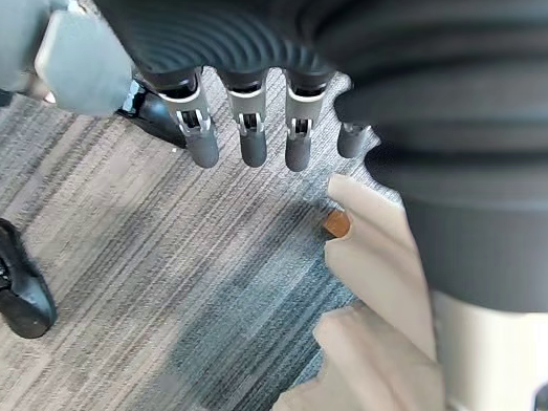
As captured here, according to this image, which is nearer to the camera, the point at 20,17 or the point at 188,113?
the point at 188,113

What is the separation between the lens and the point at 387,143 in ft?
0.204

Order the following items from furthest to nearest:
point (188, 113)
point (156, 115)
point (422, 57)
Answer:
point (156, 115) → point (188, 113) → point (422, 57)

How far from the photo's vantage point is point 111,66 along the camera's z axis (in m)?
0.227

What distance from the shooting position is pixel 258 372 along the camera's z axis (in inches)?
22.12

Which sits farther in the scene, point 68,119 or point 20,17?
point 68,119

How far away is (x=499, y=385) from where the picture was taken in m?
0.066

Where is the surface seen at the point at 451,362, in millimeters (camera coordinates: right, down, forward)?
(39, 35, 72)

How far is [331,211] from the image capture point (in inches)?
20.95

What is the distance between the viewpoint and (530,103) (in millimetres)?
44

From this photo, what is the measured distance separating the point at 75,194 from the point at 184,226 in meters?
0.169

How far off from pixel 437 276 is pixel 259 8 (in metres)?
0.065

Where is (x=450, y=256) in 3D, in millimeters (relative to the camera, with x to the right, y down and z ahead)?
(34, 10, 61)

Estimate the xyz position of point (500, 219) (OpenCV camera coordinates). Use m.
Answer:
(0.037, 0.002, 0.052)

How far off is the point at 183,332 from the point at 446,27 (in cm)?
57.0

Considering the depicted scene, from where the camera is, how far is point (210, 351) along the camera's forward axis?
0.543 meters

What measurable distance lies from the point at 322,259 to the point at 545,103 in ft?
1.682

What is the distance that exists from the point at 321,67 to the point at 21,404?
0.714 metres

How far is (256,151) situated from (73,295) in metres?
0.482

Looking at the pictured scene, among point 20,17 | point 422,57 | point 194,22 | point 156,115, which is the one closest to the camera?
point 422,57

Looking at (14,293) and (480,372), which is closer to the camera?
(480,372)

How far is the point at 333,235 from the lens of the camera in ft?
1.771

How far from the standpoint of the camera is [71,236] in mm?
488
